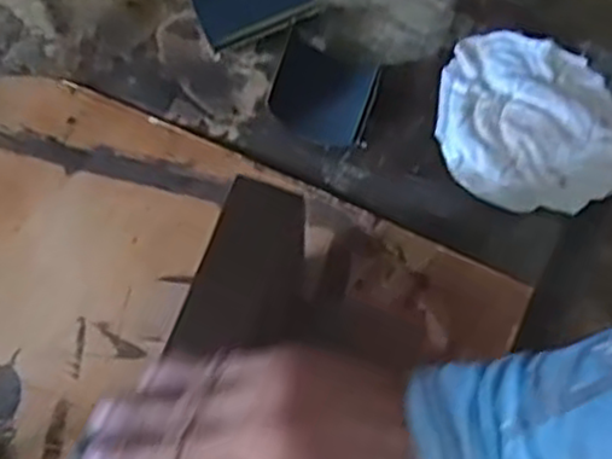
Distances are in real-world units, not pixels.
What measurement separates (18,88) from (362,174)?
0.32 metres

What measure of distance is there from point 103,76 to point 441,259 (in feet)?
1.14

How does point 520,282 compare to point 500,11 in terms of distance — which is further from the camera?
point 500,11

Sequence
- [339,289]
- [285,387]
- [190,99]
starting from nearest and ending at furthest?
[285,387] < [339,289] < [190,99]

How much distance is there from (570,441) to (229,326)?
349 mm

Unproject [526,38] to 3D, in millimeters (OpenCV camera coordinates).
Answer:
(206, -178, 778)

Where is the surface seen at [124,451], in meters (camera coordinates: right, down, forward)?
(-0.083, 0.101, 0.389)

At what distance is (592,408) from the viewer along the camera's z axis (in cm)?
34.5

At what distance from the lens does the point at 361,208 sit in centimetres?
71.7

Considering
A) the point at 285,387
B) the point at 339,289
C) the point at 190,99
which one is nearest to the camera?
the point at 285,387

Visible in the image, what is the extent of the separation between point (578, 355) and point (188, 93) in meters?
0.49

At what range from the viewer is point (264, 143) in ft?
2.44

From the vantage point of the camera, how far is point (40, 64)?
30.67 inches

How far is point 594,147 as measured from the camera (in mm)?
736

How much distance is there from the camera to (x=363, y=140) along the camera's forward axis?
2.452 ft

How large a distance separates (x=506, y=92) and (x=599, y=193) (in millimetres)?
123

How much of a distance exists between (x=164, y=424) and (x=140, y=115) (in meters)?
0.42

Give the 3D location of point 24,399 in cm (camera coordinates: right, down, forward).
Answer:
(-21.7, 13.1, 65.8)

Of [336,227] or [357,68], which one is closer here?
[336,227]

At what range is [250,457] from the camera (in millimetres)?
351

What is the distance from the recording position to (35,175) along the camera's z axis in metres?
0.73

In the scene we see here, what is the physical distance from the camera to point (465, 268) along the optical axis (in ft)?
2.31

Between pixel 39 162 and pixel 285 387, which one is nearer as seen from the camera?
pixel 285 387
